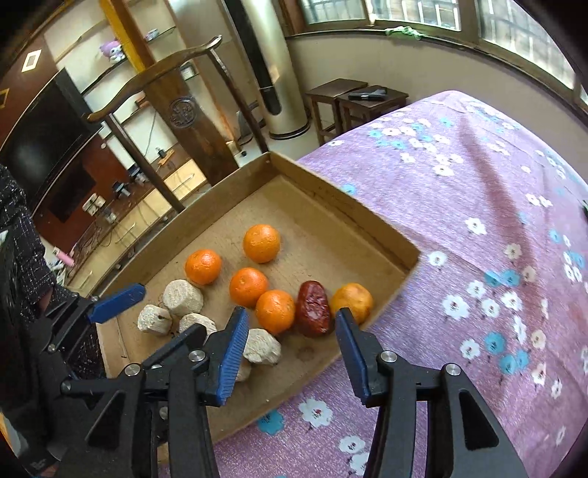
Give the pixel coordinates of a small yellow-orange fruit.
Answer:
(352, 302)

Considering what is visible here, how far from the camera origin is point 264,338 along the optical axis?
0.155 meters

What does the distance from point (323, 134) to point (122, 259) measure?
1.812m

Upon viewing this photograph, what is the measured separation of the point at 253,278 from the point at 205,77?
1835 mm

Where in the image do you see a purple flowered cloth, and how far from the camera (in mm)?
[478,221], 187 mm

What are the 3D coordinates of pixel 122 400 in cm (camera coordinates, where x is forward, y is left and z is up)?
(4.7, 5.6, -4.9)

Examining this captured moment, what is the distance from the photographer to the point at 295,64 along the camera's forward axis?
4.555ft

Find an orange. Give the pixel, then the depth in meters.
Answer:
(275, 311), 0.165 meters

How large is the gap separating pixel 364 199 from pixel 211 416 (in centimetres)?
27.4

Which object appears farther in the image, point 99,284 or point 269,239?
point 99,284

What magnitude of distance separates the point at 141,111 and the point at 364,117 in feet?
5.587

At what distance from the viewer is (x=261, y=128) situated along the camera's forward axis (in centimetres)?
199.0

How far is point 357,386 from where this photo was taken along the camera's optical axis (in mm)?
71

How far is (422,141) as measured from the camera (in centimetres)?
26.9

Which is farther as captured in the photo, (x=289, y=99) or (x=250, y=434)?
(x=289, y=99)

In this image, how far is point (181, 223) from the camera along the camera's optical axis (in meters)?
0.237

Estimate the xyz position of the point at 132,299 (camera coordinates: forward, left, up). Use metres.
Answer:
(0.156, 0.136, -0.039)

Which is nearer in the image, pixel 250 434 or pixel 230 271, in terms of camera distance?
pixel 250 434

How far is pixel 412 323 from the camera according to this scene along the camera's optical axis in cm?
16.3

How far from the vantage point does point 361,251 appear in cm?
20.5

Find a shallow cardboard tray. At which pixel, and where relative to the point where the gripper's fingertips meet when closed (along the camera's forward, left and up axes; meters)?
[368,217], offset (0.054, -0.065, 0.068)
